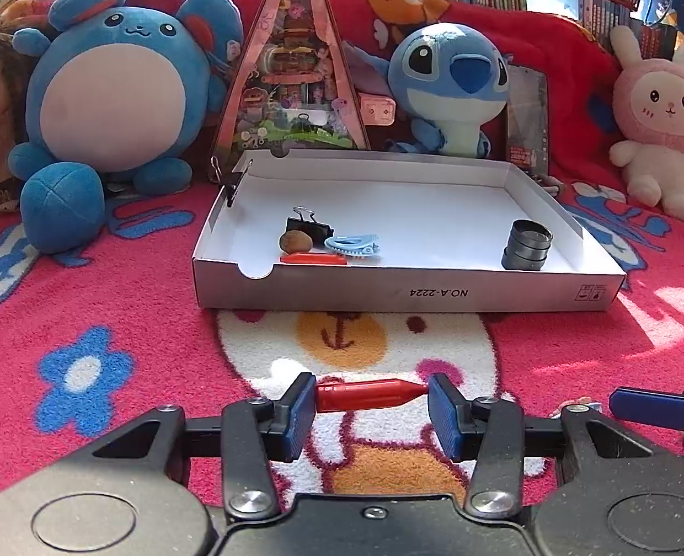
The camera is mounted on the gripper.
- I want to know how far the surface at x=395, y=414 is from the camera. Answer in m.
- It's about 0.191 m away.
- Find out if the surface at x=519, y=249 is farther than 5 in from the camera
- yes
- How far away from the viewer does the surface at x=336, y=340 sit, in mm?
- I'd say 230 mm.
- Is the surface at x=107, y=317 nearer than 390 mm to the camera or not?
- yes
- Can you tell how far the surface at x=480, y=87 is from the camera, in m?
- I'd say 0.388 m.
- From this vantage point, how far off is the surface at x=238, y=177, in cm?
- Depth: 33.1 cm.
